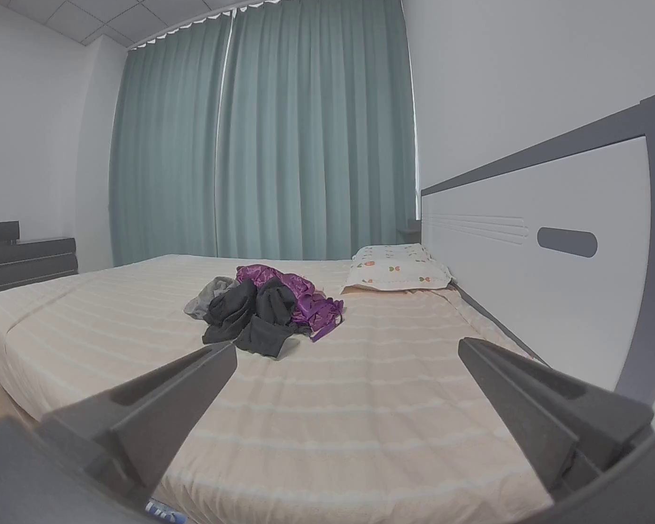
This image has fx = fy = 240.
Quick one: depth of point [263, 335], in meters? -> 0.588 m.
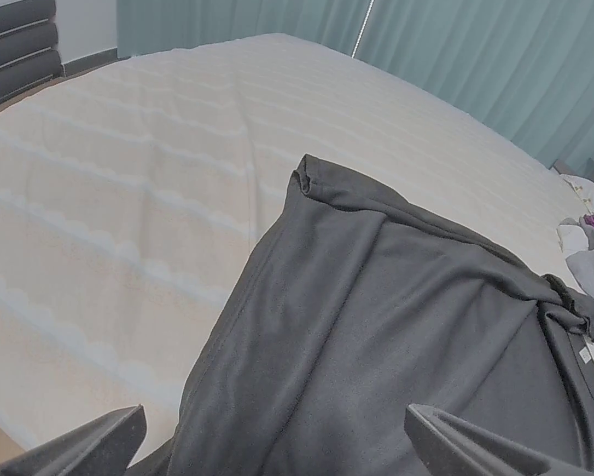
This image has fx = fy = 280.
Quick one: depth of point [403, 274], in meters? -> 0.268 m.
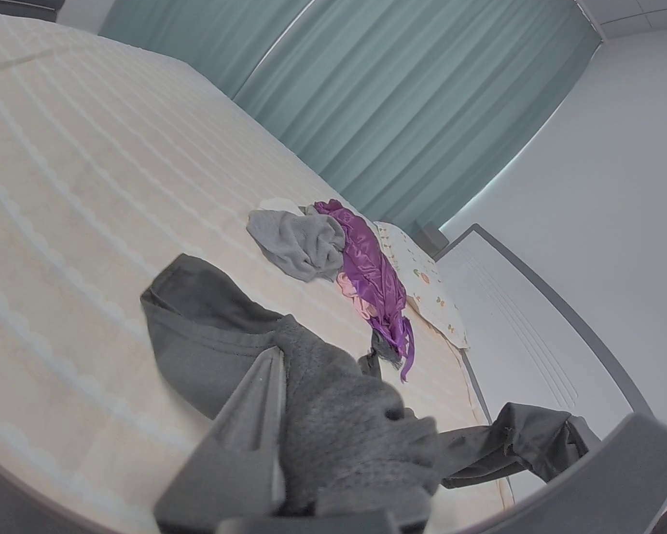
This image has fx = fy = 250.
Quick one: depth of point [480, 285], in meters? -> 1.142 m.
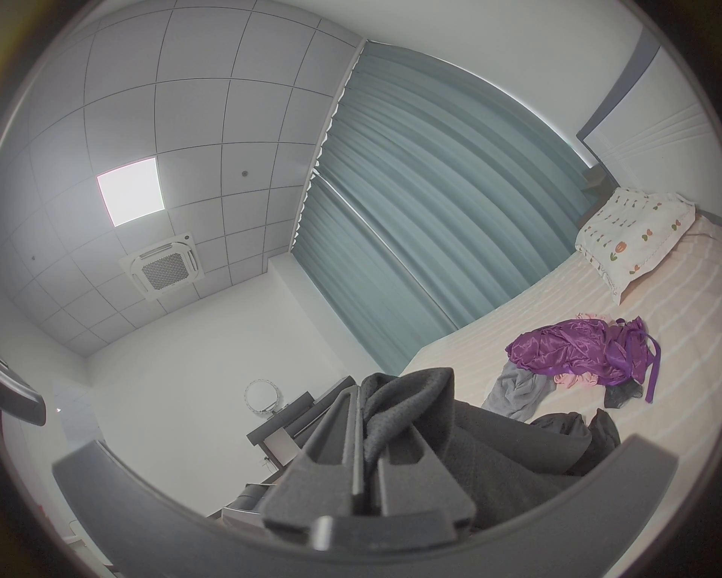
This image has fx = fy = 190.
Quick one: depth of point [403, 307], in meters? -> 2.202 m.
